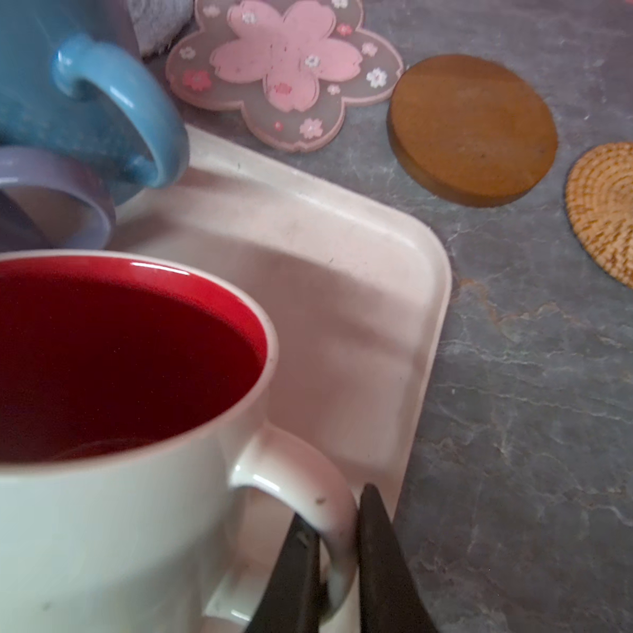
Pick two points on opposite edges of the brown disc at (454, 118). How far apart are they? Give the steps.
True size ≈ 10.7 cm
Endpoints: (401, 77), (537, 183)
Apparent size = sqrt((537 - 401)^2 + (183 - 77)^2) = 172 px
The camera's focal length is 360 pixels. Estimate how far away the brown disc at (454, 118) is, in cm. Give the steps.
Depth = focal length * true size / apparent size = 360 * 10.7 / 172 = 22.4 cm
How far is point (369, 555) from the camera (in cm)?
7.0
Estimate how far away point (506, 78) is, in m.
0.243
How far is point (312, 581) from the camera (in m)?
0.067
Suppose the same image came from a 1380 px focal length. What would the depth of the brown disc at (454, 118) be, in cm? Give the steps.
Depth = focal length * true size / apparent size = 1380 * 10.7 / 172 = 85.8 cm
